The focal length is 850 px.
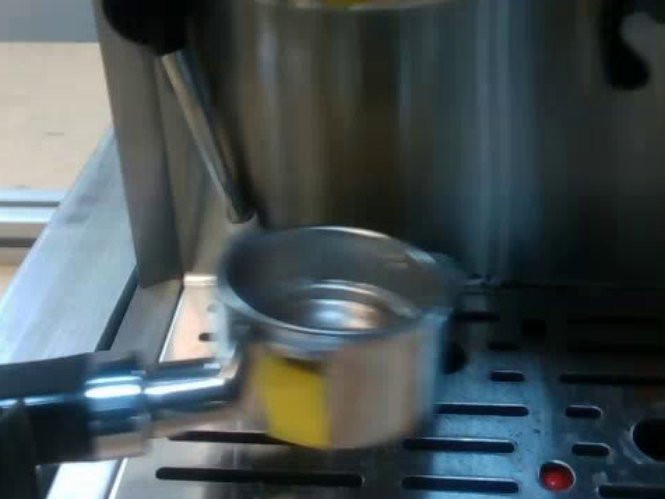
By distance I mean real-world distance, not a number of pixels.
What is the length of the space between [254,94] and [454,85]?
0.071 metres

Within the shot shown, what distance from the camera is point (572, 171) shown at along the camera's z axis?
31.3 centimetres

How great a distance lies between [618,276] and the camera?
338 mm

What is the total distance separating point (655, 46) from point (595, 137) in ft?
0.121

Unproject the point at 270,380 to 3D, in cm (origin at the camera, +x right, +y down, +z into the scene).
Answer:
(-1.7, 3.5, 22.7)

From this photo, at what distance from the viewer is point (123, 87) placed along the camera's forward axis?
1.038ft

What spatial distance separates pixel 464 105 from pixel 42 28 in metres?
0.470

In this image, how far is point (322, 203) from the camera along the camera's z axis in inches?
13.08

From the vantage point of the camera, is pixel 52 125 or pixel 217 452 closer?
pixel 217 452

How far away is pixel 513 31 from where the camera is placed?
285 mm

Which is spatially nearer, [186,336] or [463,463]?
[463,463]

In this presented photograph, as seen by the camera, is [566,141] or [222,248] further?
[222,248]

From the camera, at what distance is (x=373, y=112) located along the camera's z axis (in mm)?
308

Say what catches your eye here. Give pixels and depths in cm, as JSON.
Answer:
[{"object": "metal holder", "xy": [337, 331], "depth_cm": 21.8}, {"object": "steam wand", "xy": [197, 115], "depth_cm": 30.9}, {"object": "drip tray", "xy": [553, 443], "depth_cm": 28.1}]

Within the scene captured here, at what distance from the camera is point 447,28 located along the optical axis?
0.941 ft

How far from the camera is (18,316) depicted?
0.348m

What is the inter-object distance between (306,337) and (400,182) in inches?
4.75

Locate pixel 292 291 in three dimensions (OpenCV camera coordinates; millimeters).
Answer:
(-12, 13, 266)
